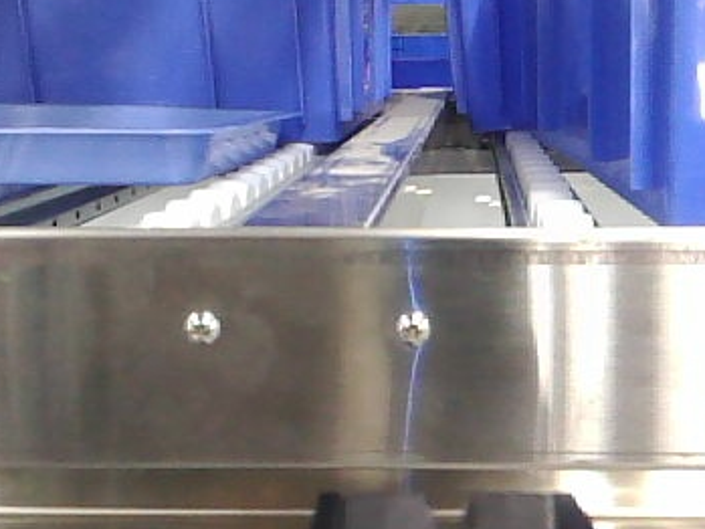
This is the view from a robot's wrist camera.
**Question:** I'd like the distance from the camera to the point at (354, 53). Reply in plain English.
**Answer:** 80.5 cm from the camera.

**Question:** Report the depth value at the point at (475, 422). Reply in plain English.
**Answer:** Approximately 27.5 cm.

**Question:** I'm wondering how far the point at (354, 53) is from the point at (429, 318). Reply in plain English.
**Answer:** About 56.3 cm, straight-line.

